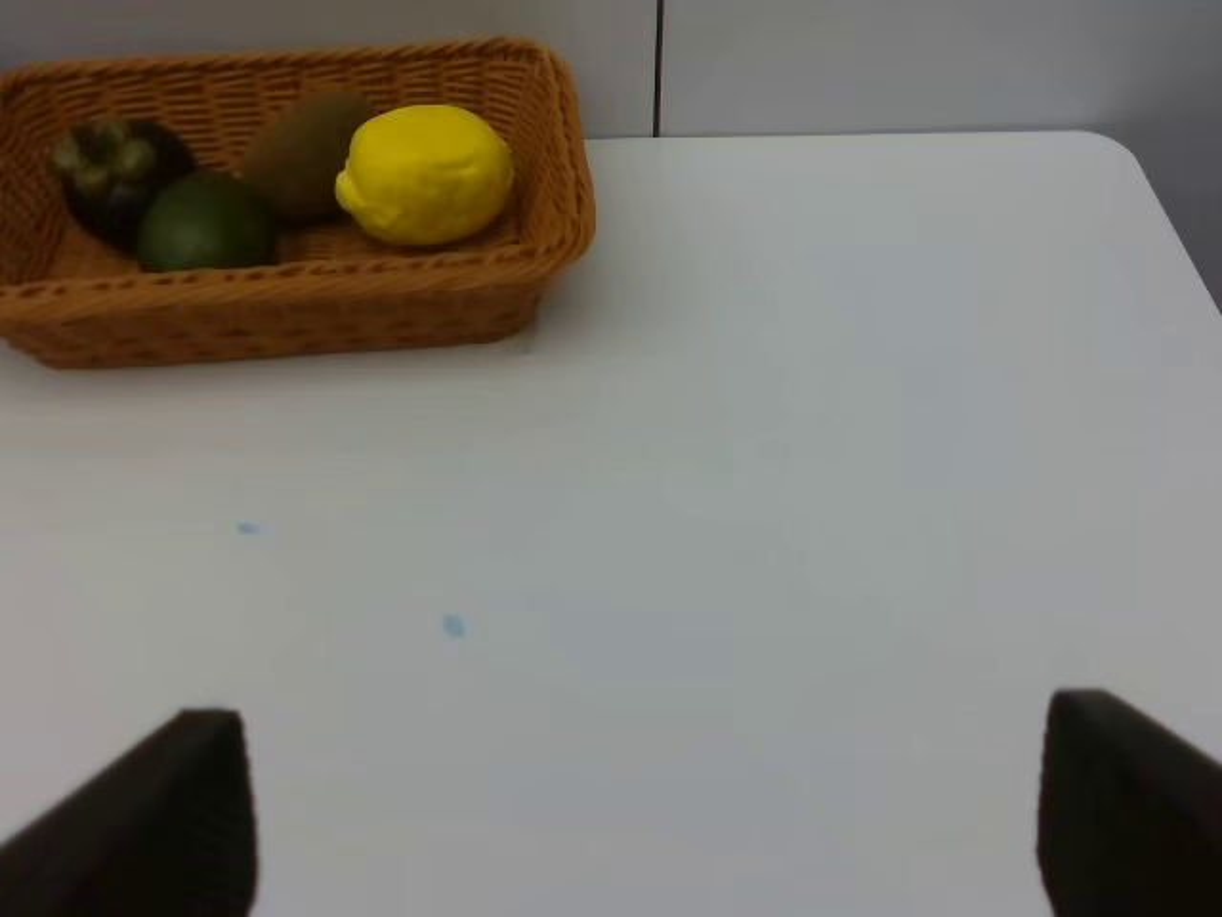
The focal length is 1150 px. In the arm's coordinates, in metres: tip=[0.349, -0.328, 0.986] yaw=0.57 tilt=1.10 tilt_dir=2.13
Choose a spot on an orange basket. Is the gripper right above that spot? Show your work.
Orange basket: pixel (79, 304)
Going straight down, the gripper lands: below the image
Offset right in the image ~ -0.212 m
Offset up in the image ~ 0.299 m
Image right, in the arm's axes = (cos(yaw), sin(yaw)) = (cos(0.57), sin(0.57)) = (0.842, 0.540)
Image up, in the arm's axes = (-sin(yaw), cos(yaw)) = (-0.540, 0.842)
Move = offset right * image right + offset up * image up = -0.212 * (0.842, 0.540) + 0.299 * (-0.540, 0.842) = (-0.340, 0.137) m
Goal = tip + move = (0.349, -0.328) + (-0.340, 0.137) = (0.009, -0.191) m
Distance to move = sqrt((-0.340)**2 + 0.137**2) = 0.367 m
Lined up (within 0.02 m)? 0.367 >= 0.02, so no
